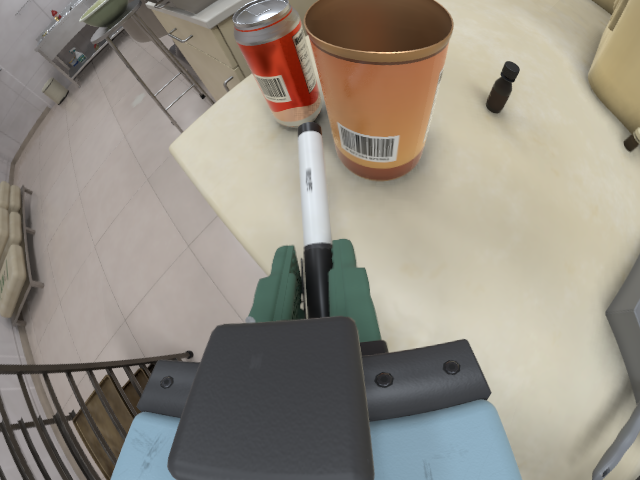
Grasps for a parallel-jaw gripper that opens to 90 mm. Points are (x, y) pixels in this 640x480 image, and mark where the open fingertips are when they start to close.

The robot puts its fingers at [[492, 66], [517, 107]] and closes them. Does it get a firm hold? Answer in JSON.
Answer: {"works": true}

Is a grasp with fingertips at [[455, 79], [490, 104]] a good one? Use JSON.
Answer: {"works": false, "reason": "misses"}

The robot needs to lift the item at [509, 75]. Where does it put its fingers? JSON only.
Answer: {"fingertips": [[486, 76], [519, 95]]}

